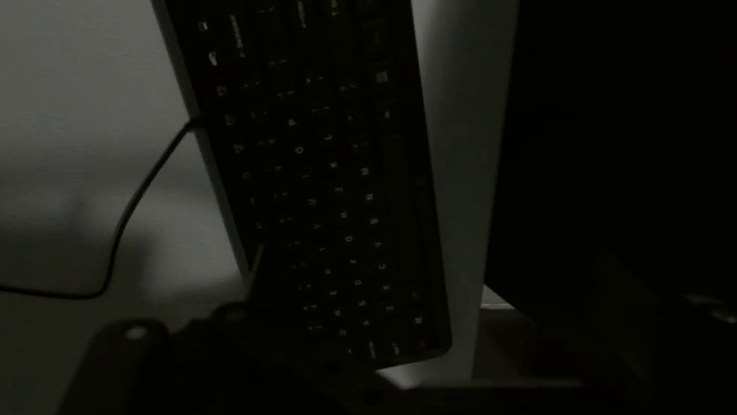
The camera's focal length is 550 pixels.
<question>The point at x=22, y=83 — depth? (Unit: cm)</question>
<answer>33.8 centimetres</answer>
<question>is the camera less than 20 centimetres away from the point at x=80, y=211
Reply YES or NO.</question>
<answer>NO</answer>
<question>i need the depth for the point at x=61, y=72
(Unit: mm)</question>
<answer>336 millimetres</answer>
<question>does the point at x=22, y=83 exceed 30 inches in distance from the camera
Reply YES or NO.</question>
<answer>NO</answer>
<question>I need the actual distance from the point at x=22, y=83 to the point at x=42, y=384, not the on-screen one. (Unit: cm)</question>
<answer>27.2 centimetres</answer>
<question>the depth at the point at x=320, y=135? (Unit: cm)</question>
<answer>34.7 centimetres</answer>
